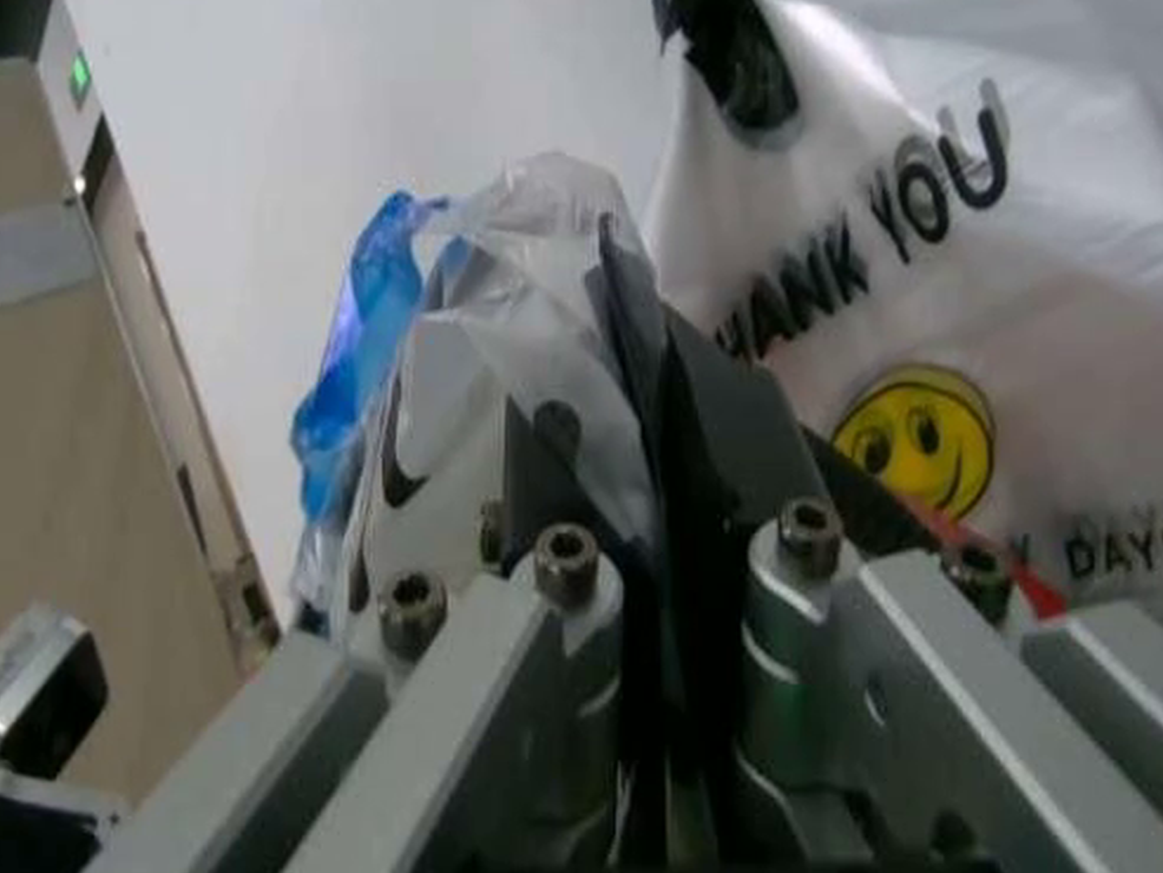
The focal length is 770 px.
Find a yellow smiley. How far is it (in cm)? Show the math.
Location: (916, 428)
Endpoints: (865, 392), (988, 474)
Size in the image = √((988 - 865)² + (474 - 392)²) = 148 px
Actual size ≈ 7.1 cm
Depth = focal length × actual size / size in the image = 770 × 7.1 / 148 = 36.9 cm
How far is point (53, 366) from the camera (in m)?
2.041
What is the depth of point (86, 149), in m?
3.941
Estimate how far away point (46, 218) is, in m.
2.150
